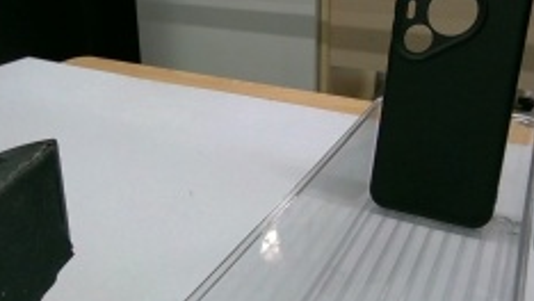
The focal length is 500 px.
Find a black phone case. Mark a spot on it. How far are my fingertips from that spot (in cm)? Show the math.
Where the fingertips would meet: pixel (295, 154), depth ≈ 11.2 cm
Black phone case: pixel (455, 60), depth ≈ 30.1 cm
Ahead = object depth - fingertip depth = 30.1 - 11.2 = 18.9 cm
Right of the fingertips ≈ 11.2 cm
Down from the fingertips ≈ -4.6 cm
Straight-line distance = √(ahead² + right² + down²) = √(18.9² + 11.2² + (-4.6)²) = 22.4 cm
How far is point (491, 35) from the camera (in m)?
0.29
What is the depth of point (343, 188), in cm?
29.7
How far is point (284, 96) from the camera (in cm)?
60.8
